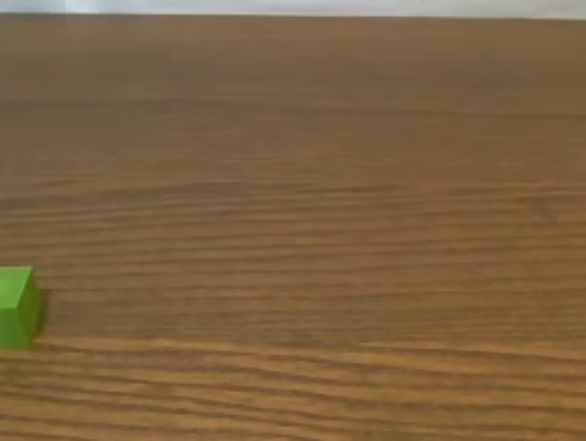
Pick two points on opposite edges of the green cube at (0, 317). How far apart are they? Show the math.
Actual size: about 3.6 cm
Edge pixels: (0, 267), (0, 347)
Apparent size = 347 - 267 = 80 px
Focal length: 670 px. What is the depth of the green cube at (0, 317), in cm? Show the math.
Distance = focal length * actual size / apparent size = 670 * 3.6 / 80 = 30.1 cm
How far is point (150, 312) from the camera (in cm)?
32.3
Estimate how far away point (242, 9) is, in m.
0.622
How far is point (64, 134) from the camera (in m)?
0.453
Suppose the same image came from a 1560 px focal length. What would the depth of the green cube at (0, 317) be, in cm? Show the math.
Distance = focal length * actual size / apparent size = 1560 * 3.6 / 80 = 70.2 cm
